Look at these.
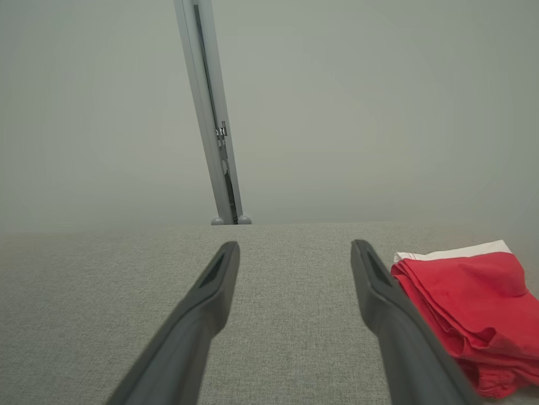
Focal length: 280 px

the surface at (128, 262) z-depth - 16.2 inches.
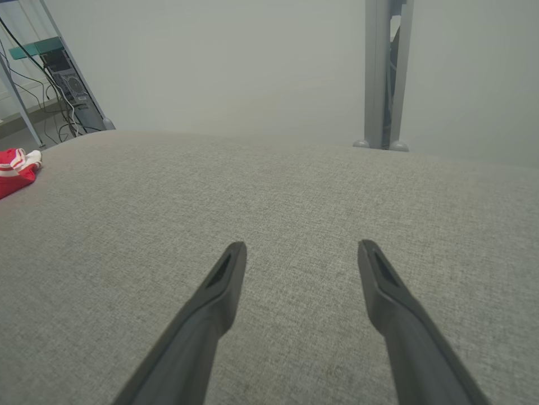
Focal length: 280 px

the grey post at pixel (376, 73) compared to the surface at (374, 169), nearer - The surface at (374, 169).
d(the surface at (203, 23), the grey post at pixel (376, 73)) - 15.5 inches.
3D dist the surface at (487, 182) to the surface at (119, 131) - 22.2 inches.
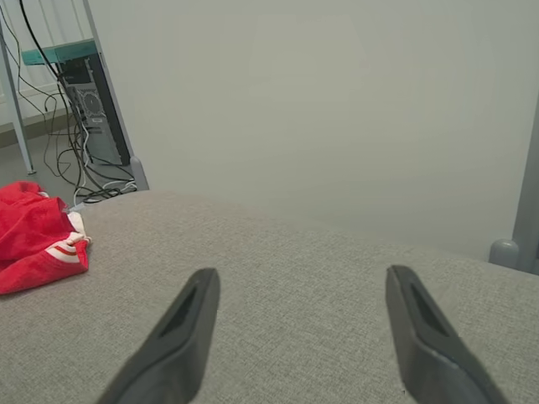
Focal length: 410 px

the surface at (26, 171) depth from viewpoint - 81.8 inches.
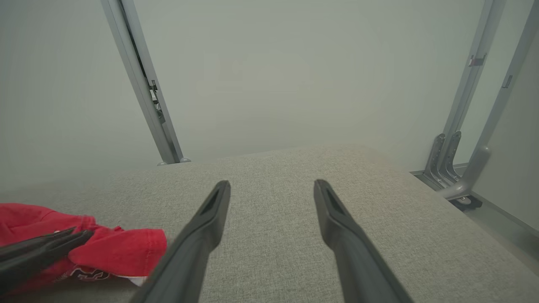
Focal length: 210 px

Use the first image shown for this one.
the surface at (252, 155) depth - 29.3 inches.
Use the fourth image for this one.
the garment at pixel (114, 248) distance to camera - 7.1 inches.
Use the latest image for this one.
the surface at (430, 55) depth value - 24.5 inches.
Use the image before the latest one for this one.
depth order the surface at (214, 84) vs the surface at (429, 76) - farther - The surface at (214, 84).
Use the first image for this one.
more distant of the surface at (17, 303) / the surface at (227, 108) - The surface at (227, 108).
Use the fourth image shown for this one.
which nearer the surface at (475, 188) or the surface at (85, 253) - The surface at (85, 253).
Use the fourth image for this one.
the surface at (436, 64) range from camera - 25.1 inches.
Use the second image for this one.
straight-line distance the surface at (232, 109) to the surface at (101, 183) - 19.1 inches.
